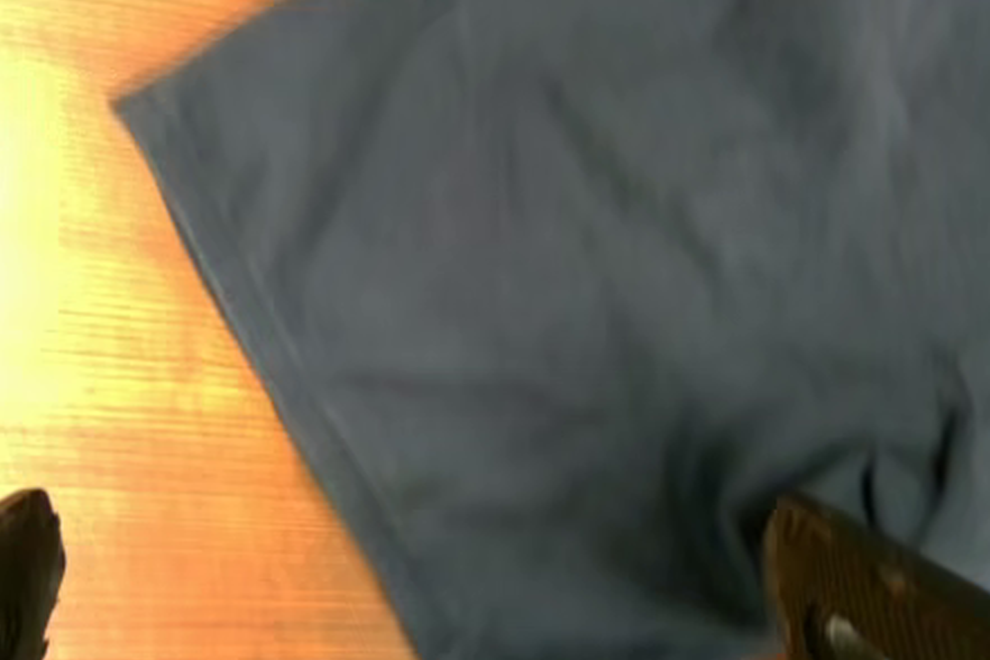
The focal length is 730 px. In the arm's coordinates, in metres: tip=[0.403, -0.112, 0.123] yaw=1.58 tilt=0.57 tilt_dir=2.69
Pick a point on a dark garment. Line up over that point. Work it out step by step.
Dark garment: at (649, 178)
Going straight down, the gripper lands at: (297, 398)
Offset right in the picture ≈ 0.124 m
Offset up in the picture ≈ 0.075 m
Picture right, in the arm's axes = (cos(yaw), sin(yaw)) = (cos(1.58), sin(1.58)) = (-0.009, 1.000)
Picture up, in the arm's axes = (-sin(yaw), cos(yaw)) = (-1.000, -0.009)
Move = offset right × picture right + offset up × picture up = 0.124 × (-0.009, 1.000) + 0.075 × (-1.000, -0.009) = (-0.076, 0.123) m
Goal = tip + move = (0.403, -0.112) + (-0.076, 0.123) = (0.327, 0.011) m
Length of the move = √((-0.076)² + 0.123²) = 0.145 m
Lined up before moving (within 0.02 m)? 0.145 ≥ 0.02, so no
